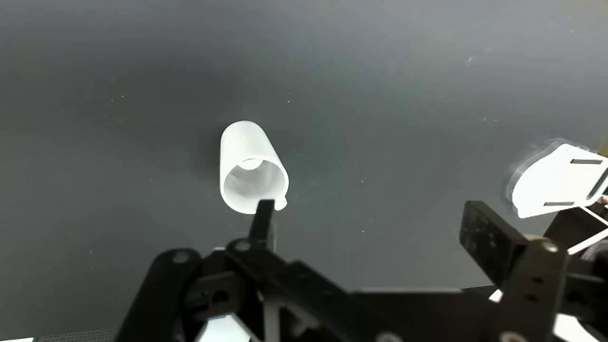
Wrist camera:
If I'm looking through this camera, how far away is the spot at pixel (280,295)?
A: 4.5cm
B: 17.2cm
C: 8.8cm
Answer: C
Of the spot at pixel (590,110) and the spot at pixel (404,32), which one is farther from the camera?
A: the spot at pixel (590,110)
B: the spot at pixel (404,32)
Answer: A
So how far is the spot at pixel (280,295) from the spot at pixel (379,50)?
A: 31.5cm
B: 49.8cm
Answer: B
Can you tell how far the spot at pixel (132,316) is from the camera?
A: 5.0cm
B: 8.4cm
C: 14.3cm
D: 24.3cm
Answer: B
How far is the spot at pixel (404,32) to the spot at pixel (526,40)?
A: 22.9cm
B: 238.5cm
C: 50.0cm
D: 109.2cm
Answer: A
distance from camera to the spot at pixel (14,213)?
A: 50.6cm
B: 23.3cm
Answer: A
Give me the depth of the spot at pixel (379,50).
A: 52.3cm
B: 84.7cm
Answer: A
What's the depth to the spot at pixel (526,40)?
A: 58.1cm
B: 13.3cm
C: 121.4cm
D: 27.8cm
Answer: A
